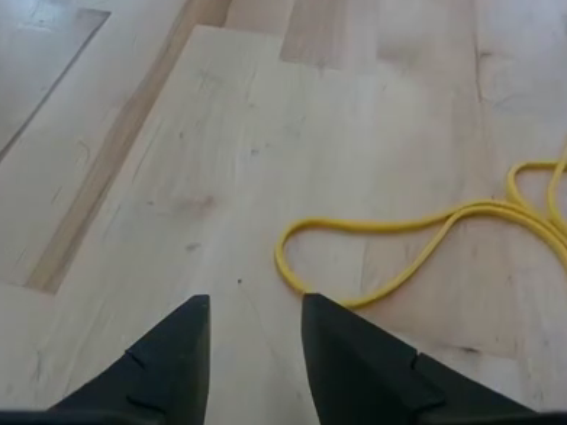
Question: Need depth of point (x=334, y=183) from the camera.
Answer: Point (x=334, y=183) sits about 6.7 in away.

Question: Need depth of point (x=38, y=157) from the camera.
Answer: Point (x=38, y=157) sits about 6.4 in away.

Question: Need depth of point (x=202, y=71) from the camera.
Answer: Point (x=202, y=71) sits about 8.1 in away.

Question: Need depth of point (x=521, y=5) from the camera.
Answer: Point (x=521, y=5) sits about 10.7 in away.

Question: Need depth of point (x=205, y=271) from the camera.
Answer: Point (x=205, y=271) sits about 5.6 in away.

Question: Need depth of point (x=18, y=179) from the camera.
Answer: Point (x=18, y=179) sits about 6.1 in away.

